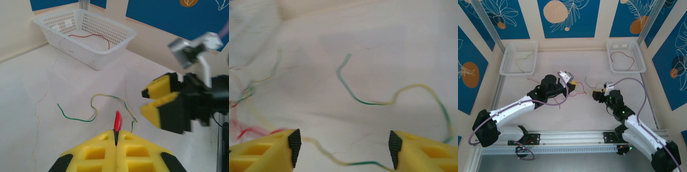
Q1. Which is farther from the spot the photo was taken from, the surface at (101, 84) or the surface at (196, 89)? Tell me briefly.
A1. The surface at (101, 84) is further.

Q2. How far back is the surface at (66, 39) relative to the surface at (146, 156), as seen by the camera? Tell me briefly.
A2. About 40.0 cm further away.

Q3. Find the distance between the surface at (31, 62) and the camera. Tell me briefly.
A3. That's 50.3 cm.

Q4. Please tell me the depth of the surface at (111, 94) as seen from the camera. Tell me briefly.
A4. 45.4 cm or so.

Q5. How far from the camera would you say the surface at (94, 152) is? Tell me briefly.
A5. It's 7.3 cm away.

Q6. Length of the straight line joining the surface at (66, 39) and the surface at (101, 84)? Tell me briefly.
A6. Looks like 18.9 cm.

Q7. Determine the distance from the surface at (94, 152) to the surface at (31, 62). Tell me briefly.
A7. It comes to 53.1 cm.

